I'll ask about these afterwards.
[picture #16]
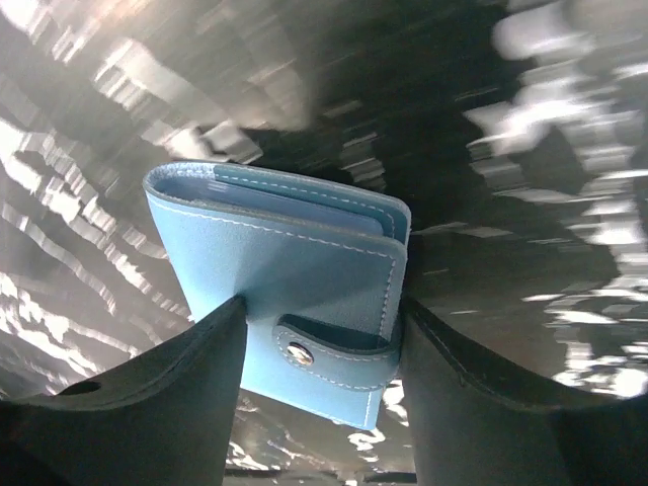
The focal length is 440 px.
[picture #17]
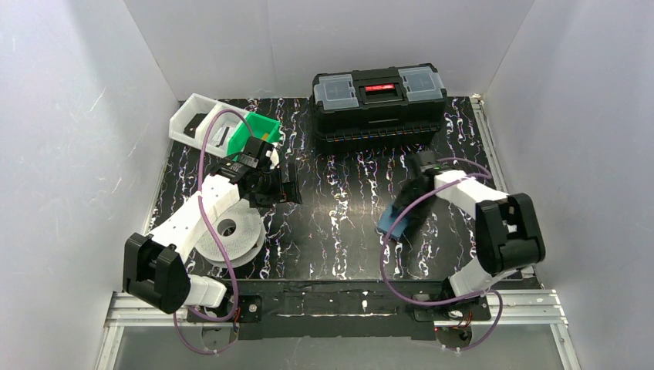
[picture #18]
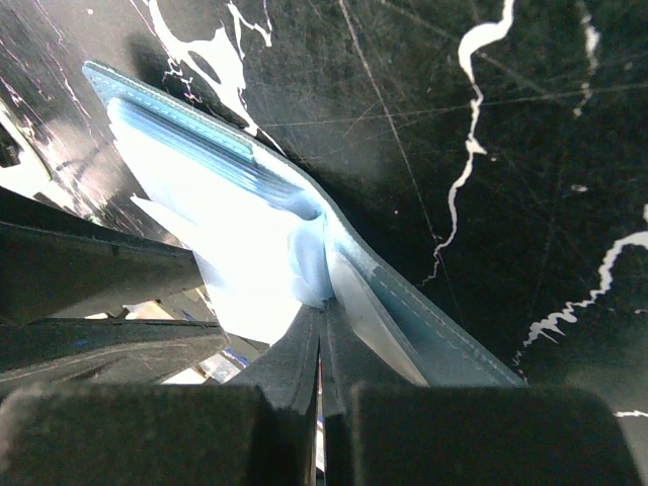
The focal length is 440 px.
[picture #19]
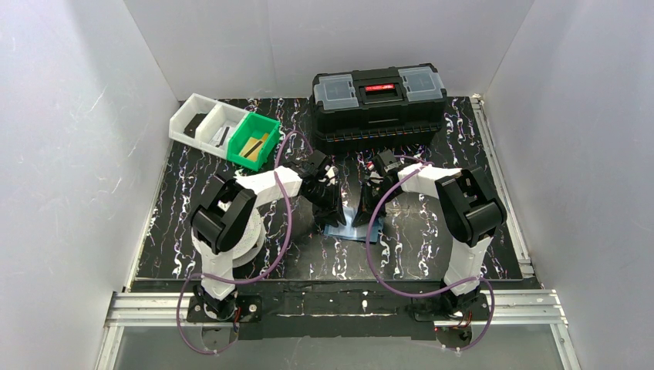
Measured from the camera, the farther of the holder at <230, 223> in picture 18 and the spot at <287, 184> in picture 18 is the holder at <230, 223> in picture 18.
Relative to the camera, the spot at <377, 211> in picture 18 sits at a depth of 9.9 cm.
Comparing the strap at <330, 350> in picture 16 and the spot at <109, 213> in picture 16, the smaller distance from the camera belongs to the strap at <330, 350> in picture 16.
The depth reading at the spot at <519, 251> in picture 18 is 7.9 cm.
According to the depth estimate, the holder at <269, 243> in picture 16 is 11.8 cm from the camera.
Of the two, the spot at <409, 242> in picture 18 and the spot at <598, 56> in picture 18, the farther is the spot at <409, 242> in picture 18.
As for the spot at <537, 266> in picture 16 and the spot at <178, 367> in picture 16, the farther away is the spot at <537, 266> in picture 16.
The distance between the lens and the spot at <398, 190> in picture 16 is 12.1 cm.
